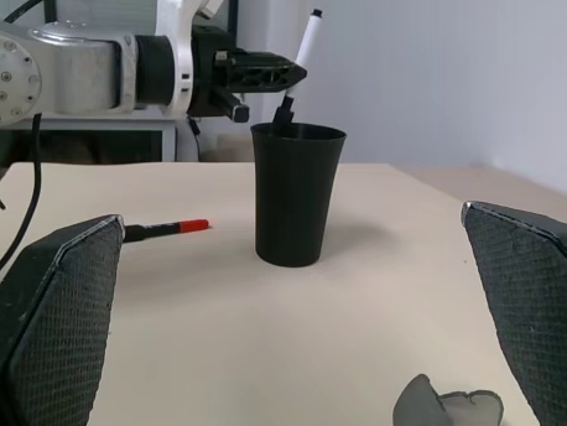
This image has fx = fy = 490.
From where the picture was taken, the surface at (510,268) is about 8.8 centimetres away.
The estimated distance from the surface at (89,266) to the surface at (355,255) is 39.4 centimetres.
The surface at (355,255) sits 45.9 centimetres from the camera.
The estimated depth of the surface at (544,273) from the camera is 7.8 centimetres.
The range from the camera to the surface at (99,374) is 8.1 centimetres.
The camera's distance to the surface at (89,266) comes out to 7.9 centimetres.
